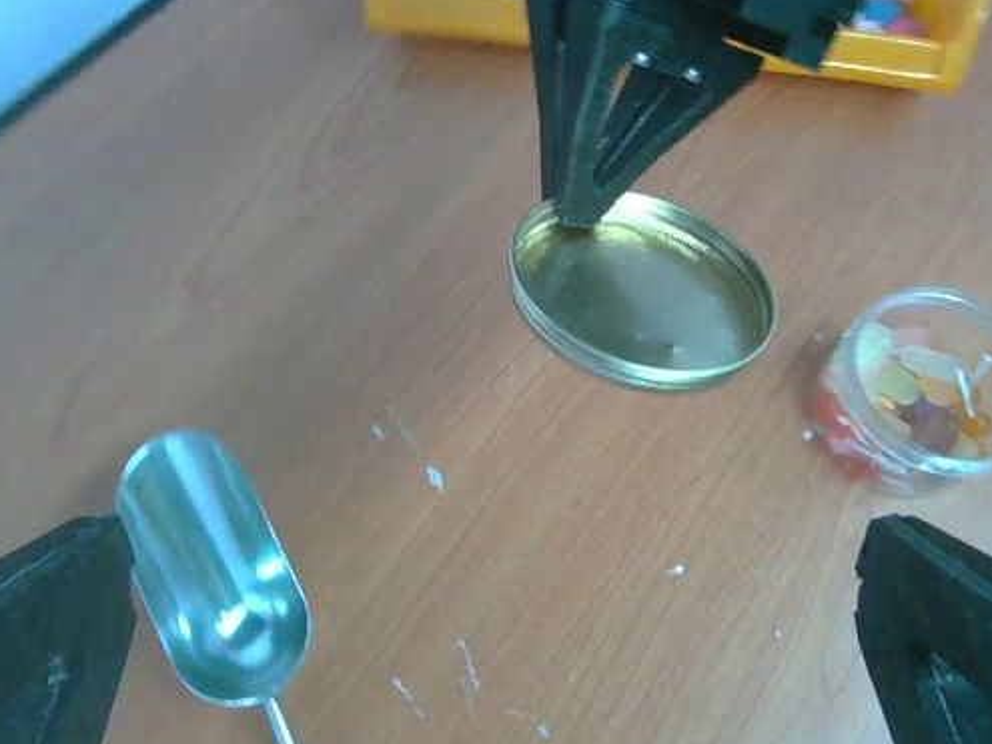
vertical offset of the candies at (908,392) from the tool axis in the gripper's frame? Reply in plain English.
Shift 13.6 centimetres down.
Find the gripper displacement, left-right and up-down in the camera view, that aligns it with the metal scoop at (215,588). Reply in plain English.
Approximately 11.8 centimetres left and 18.5 centimetres down.
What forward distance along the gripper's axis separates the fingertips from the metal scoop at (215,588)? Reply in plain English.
17.4 centimetres forward.
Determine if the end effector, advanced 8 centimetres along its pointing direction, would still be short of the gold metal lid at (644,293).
yes
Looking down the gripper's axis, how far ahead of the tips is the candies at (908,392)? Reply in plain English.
It's 25.2 centimetres.
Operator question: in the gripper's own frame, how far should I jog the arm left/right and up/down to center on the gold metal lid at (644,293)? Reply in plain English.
It's 4.7 centimetres right and 3.6 centimetres down.
